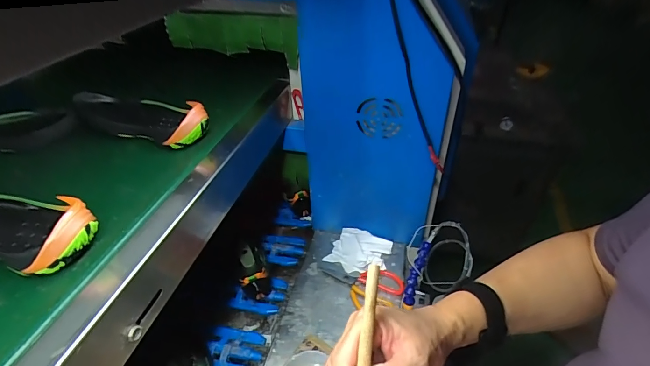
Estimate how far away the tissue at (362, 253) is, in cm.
87.1
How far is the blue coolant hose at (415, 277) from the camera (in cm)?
74.5
